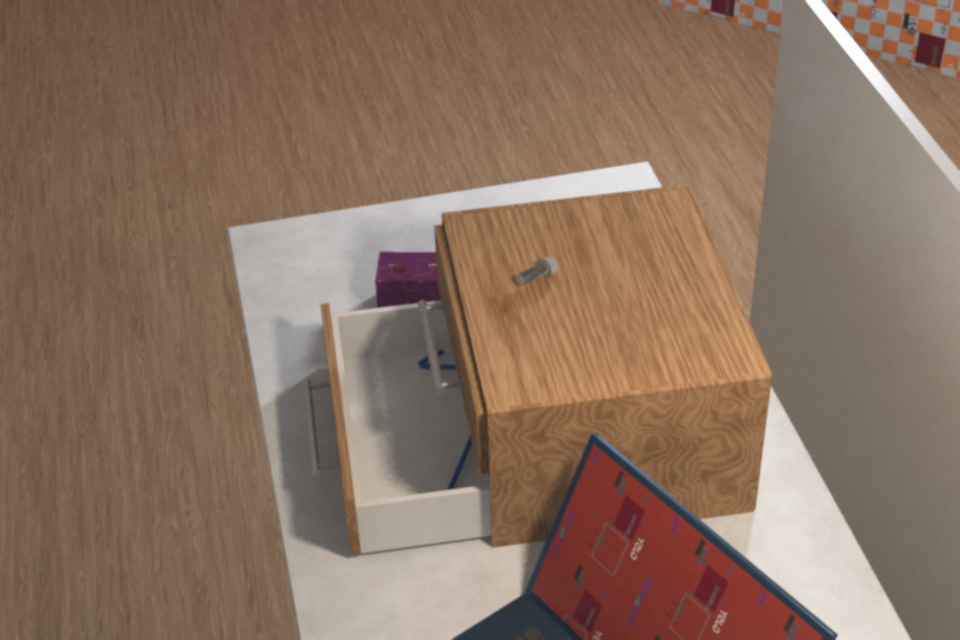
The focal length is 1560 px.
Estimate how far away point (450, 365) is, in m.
2.086
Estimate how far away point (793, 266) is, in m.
2.495
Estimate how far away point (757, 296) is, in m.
2.691
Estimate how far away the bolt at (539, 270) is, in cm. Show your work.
Real size ~ 5.2 cm
Edges: (518, 281), (556, 262)
Size in pixels = sqrt((556 - 518)**2 + (281 - 262)**2) = 42 px
Distance = focal length * real size / size in pixels = 1560 * 5.2 / 42 = 193.1 cm
